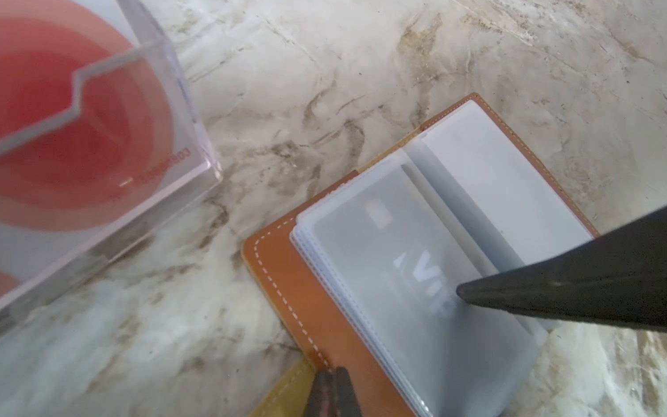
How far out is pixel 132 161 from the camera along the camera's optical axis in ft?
0.295

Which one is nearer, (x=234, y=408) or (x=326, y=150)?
(x=234, y=408)

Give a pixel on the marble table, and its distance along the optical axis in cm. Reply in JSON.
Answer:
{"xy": [371, 31], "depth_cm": 17.6}

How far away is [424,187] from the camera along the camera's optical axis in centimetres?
13.0

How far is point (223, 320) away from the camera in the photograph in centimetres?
9.8

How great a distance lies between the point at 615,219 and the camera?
17.7 cm

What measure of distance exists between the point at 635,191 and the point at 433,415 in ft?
0.650

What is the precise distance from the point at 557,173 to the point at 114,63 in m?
0.213

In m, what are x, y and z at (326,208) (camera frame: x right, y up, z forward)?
(-0.003, 0.000, 0.114)

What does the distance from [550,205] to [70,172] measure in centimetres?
18.6

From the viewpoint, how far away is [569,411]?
0.400 feet

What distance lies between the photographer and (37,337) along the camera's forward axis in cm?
8.3

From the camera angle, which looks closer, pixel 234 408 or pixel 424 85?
pixel 234 408

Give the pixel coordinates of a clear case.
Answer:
[113, 63]

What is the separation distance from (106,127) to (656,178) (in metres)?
0.307

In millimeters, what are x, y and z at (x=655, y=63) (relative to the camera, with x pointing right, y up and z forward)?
(286, 121, 274)

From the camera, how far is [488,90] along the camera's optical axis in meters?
0.188

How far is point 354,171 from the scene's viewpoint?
13.5cm

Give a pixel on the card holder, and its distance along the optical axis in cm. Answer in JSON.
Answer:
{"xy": [306, 307], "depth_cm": 10.3}

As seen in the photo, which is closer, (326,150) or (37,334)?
(37,334)
